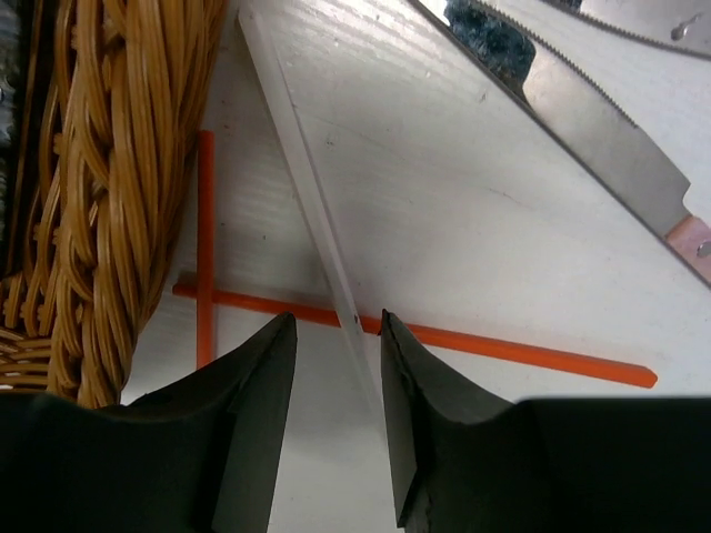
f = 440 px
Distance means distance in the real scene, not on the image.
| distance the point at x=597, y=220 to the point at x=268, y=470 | 12.9 cm |
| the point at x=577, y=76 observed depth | 12.7 cm |
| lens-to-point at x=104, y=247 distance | 7.9 cm |
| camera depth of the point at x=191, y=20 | 7.0 cm |
